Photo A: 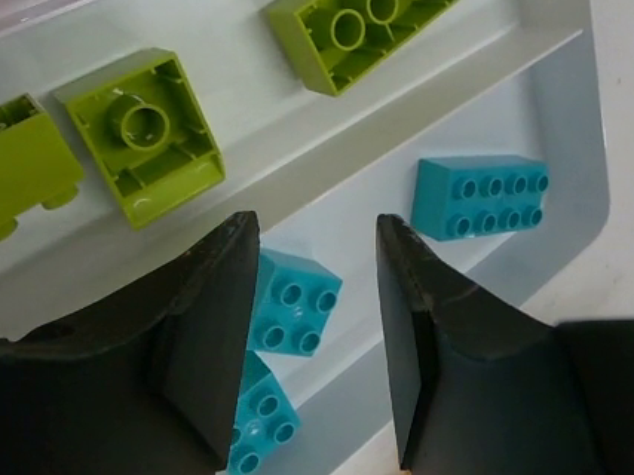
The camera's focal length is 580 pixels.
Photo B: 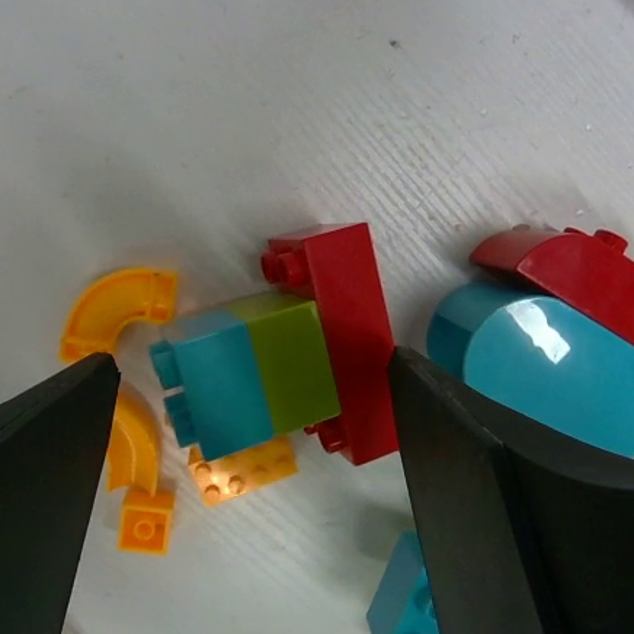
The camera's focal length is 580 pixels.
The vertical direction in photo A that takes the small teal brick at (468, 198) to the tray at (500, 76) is up.
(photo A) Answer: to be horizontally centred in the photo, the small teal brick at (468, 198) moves left.
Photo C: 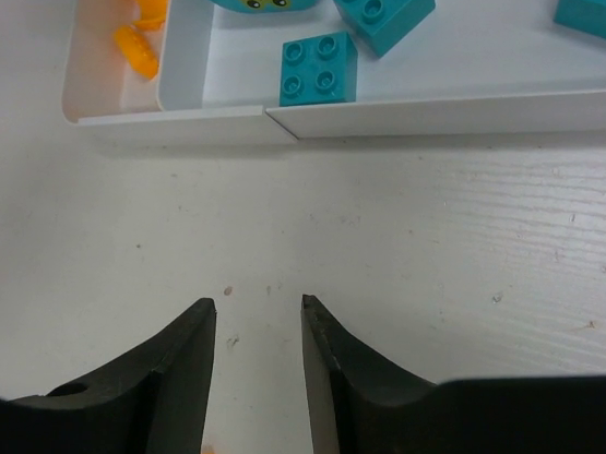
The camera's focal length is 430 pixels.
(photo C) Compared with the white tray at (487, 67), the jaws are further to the left in the image.
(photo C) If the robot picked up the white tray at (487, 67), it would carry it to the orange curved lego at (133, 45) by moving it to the left in the frame.
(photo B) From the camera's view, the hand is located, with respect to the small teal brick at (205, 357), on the right.
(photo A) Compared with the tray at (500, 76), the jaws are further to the left in the image.
